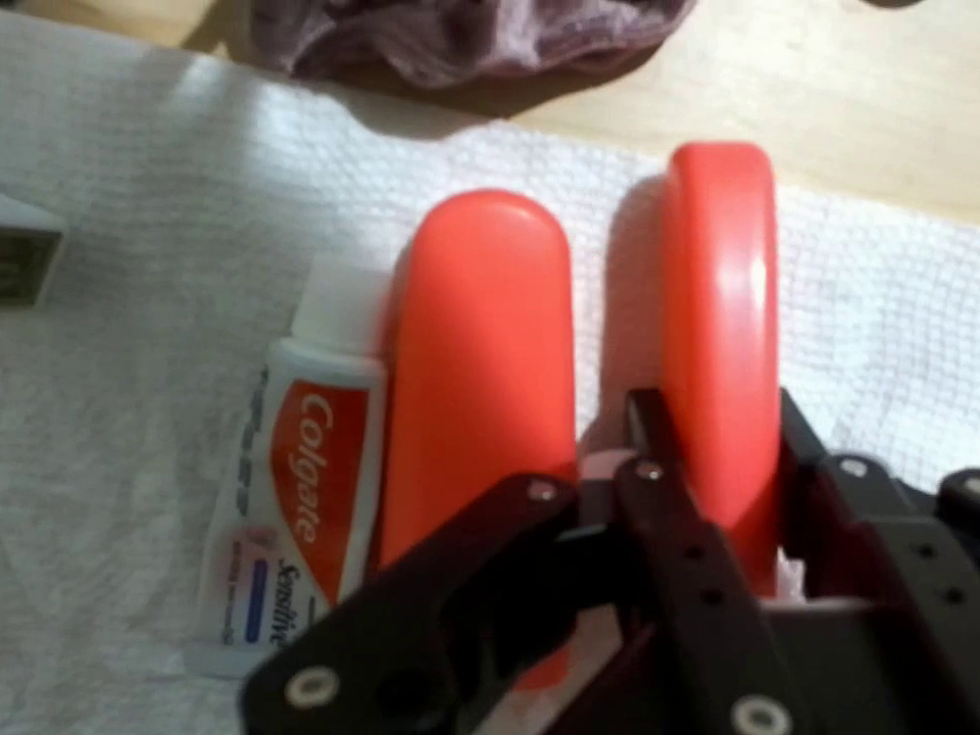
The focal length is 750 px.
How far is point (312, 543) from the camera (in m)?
0.159
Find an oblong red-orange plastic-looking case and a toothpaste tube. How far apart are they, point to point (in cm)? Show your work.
Oblong red-orange plastic-looking case: at (482, 396), depth ≈ 15.0 cm
Toothpaste tube: at (301, 488), depth ≈ 15.5 cm
Difference across the image ≈ 4.3 cm
Depth difference = 15.5 - 15.0 = 0.5 cm
Distance = √(difference across the image² + depth difference²) = √(4.3² + 0.5²) = 4.3 cm
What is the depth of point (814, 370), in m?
0.189
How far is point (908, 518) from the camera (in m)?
0.109
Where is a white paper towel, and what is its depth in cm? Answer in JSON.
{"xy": [214, 172], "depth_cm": 17.0}
